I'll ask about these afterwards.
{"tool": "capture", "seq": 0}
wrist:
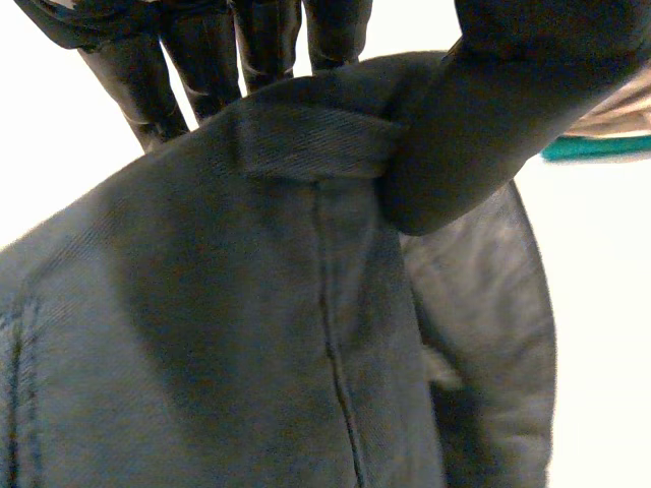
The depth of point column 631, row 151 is 51.2 cm.
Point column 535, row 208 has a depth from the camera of 53.5 cm.
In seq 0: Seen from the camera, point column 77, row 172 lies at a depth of 54.4 cm.
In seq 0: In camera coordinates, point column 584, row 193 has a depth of 50.3 cm.
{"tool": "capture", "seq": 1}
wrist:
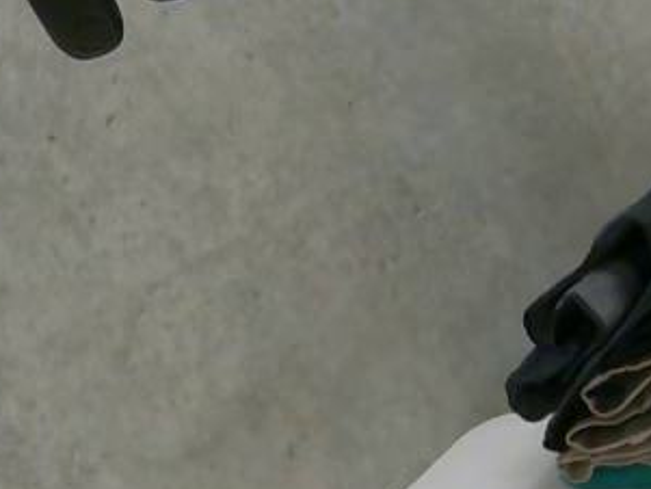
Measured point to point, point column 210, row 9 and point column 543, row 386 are 49.9 cm apart.
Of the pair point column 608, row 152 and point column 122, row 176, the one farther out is point column 608, row 152.
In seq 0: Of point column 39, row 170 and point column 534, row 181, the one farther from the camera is point column 534, row 181.
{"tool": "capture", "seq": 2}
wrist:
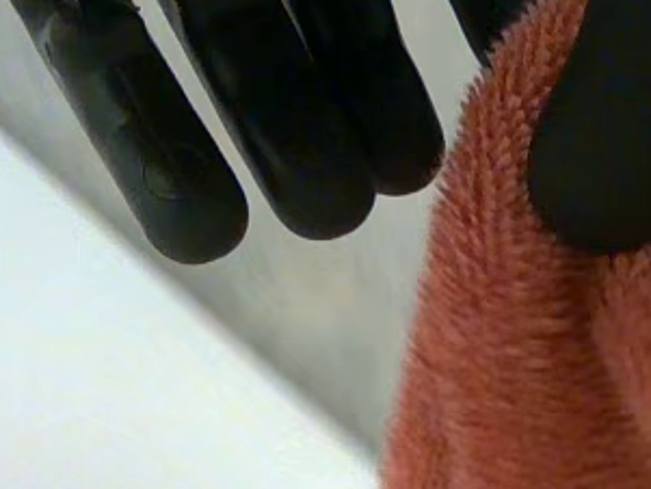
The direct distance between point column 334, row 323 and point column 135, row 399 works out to 14.0 cm.
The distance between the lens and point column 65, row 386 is 54.6 cm.
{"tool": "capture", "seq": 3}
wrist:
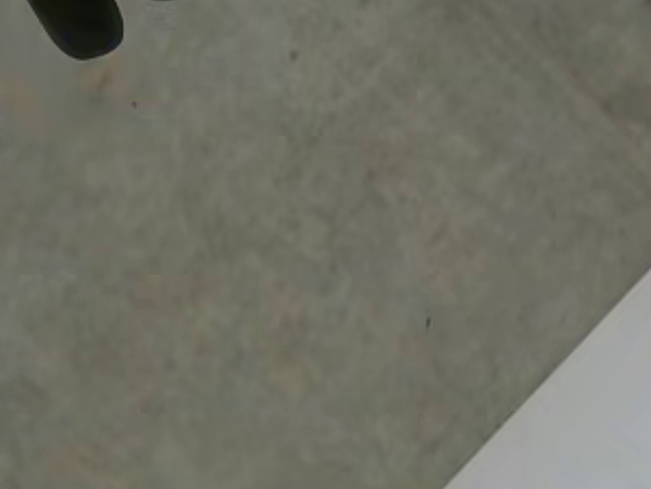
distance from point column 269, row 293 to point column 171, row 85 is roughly 17.2 cm
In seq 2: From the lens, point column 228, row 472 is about 58.8 cm away.
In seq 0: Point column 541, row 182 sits 59.9 cm from the camera.
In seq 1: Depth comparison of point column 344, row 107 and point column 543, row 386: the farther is point column 344, row 107.
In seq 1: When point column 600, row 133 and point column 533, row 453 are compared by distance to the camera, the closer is point column 533, row 453.
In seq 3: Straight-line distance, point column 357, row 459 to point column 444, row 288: 14.9 cm.
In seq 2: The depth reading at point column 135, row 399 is 56.7 cm.
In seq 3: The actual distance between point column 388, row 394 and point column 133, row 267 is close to 21.7 cm.
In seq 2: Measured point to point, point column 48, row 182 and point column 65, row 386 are 12.8 cm apart.
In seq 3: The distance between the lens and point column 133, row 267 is 65.7 cm.
